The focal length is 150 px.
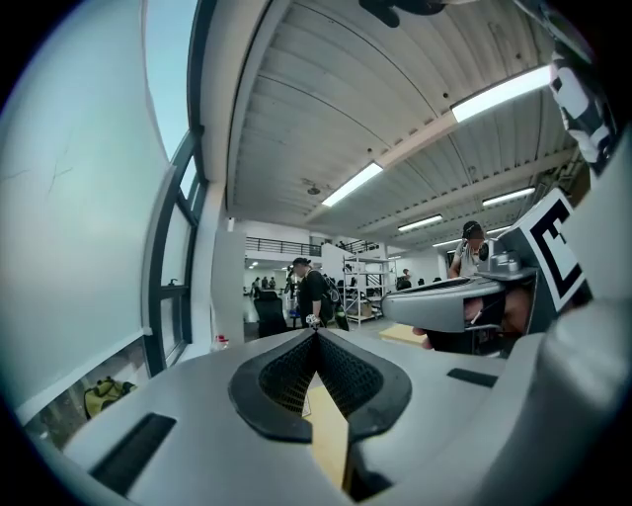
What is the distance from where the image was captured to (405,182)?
2.28m

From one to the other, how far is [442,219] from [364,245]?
2.82 metres

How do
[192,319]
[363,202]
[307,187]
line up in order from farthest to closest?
[363,202] > [307,187] > [192,319]

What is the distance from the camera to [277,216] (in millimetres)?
3424

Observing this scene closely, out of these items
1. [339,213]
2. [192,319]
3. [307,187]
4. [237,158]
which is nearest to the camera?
[192,319]

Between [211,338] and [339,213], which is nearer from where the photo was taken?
[211,338]

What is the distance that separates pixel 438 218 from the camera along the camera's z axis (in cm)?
281.2

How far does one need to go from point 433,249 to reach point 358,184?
4612 mm

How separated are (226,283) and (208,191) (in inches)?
51.52

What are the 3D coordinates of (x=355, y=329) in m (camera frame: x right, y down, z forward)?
(0.956, 1.707, 3.274)

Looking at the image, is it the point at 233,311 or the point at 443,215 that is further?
the point at 443,215

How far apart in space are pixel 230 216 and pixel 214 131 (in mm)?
2149

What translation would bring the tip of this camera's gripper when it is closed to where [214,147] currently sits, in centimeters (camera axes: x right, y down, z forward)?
(-110.3, -126.2, 113.5)

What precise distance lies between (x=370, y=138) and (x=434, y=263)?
497.9 centimetres

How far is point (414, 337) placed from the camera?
2.812 feet

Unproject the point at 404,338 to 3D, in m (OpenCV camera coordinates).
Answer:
(0.625, 0.565, 0.876)

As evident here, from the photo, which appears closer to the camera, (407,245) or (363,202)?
(363,202)

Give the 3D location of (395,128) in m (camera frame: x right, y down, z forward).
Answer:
(0.948, -1.508, 1.305)

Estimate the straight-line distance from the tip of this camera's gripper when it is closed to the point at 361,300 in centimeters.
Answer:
411.1

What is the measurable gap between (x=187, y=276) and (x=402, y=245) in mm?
5893

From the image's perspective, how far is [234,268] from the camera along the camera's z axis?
1.80 meters

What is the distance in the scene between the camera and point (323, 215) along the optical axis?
375.7 cm

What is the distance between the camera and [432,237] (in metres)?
4.71

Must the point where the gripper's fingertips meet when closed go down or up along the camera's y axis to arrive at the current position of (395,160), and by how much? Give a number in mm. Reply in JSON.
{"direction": "up", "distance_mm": 1298}

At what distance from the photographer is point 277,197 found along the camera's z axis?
2839 millimetres

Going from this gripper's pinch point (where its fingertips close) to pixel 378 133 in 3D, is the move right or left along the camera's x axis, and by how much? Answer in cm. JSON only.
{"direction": "right", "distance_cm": 76.2}

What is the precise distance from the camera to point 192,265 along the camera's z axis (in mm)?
1516
